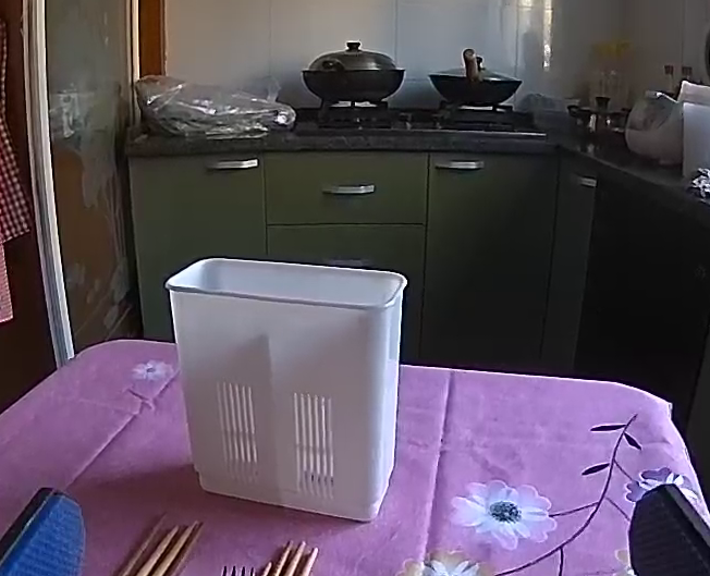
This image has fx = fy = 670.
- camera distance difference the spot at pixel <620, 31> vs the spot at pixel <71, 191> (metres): 0.86
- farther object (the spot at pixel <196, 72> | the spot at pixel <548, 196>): spot at pixel <196, 72>
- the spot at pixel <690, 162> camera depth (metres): 1.39
